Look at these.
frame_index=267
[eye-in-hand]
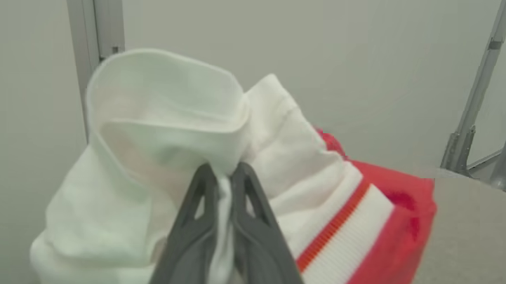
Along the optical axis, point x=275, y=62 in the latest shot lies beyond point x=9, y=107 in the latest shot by 9 inches.
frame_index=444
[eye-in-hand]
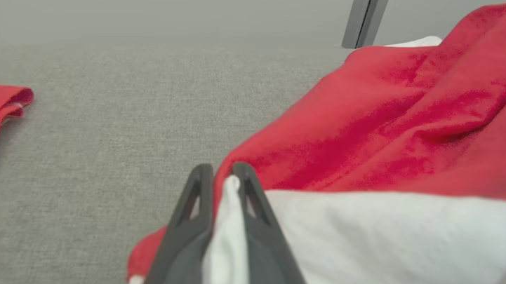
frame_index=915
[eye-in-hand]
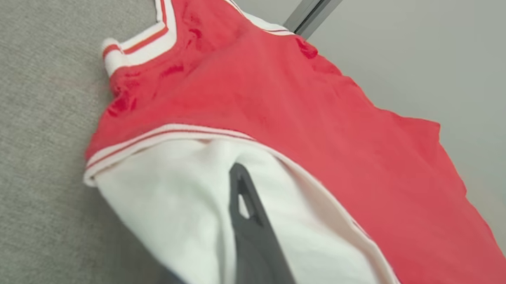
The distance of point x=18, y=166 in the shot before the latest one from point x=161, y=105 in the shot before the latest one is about 4 inches.
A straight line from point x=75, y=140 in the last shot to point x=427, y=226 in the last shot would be 11 inches long.
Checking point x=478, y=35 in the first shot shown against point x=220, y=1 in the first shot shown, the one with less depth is point x=220, y=1 in the first shot shown.
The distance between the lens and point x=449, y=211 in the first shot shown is 17 inches.
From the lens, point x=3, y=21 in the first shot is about 15 inches away.
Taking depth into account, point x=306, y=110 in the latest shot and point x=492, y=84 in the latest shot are 29 inches apart.
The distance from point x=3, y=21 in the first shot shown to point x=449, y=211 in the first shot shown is 23 inches.
